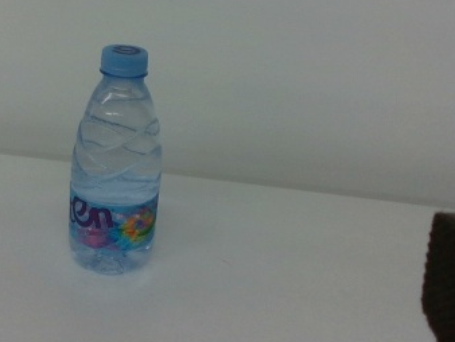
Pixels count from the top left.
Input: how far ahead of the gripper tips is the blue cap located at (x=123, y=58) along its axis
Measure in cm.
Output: 28.4
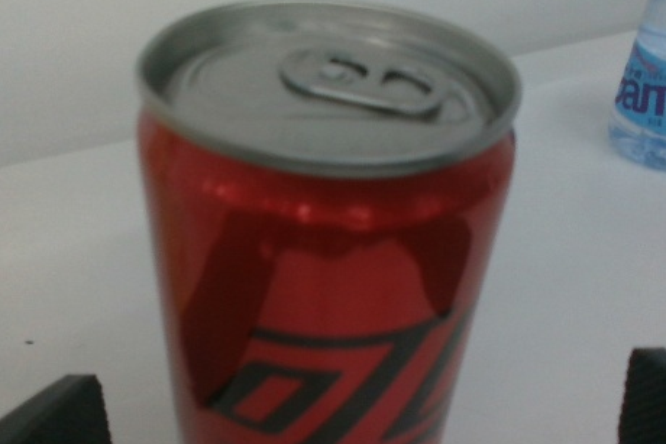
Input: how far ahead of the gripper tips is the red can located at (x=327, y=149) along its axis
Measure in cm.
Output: 6.0
